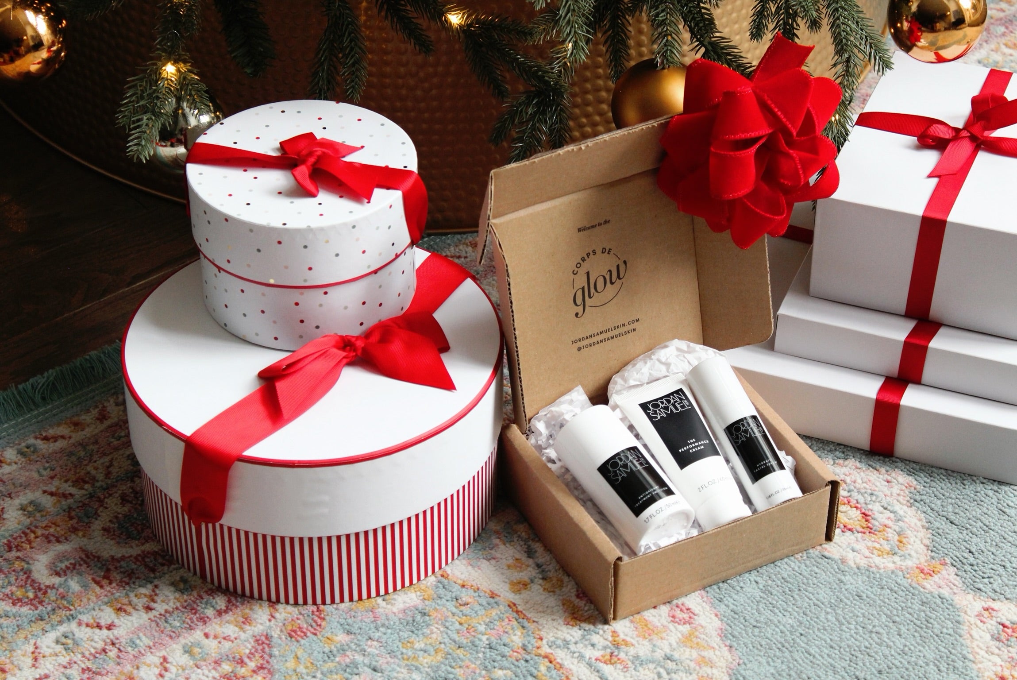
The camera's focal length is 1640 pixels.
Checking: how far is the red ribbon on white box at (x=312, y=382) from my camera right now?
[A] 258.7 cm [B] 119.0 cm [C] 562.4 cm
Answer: B
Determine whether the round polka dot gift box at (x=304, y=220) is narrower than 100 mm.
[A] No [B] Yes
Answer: A
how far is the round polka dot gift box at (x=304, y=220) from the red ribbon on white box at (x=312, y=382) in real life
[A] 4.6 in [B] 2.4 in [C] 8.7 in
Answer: A
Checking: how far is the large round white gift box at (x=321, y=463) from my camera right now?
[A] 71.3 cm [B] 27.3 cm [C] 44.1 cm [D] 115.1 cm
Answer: D
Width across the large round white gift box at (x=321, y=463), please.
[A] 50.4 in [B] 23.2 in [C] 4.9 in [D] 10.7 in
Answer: D
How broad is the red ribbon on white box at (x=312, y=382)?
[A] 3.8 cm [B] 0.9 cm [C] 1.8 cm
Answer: A
